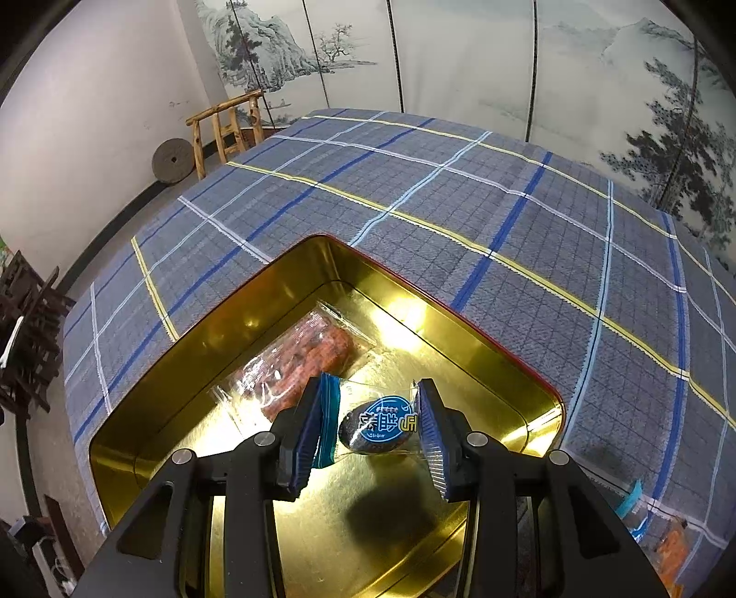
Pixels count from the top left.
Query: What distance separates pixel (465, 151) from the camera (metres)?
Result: 0.317 m
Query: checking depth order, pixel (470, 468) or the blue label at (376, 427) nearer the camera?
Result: Pixel (470, 468)
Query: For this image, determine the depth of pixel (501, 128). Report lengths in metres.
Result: 0.721 m
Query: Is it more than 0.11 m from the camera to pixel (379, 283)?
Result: Yes
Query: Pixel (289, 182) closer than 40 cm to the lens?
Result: Yes
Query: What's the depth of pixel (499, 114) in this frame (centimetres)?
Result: 68.6 cm
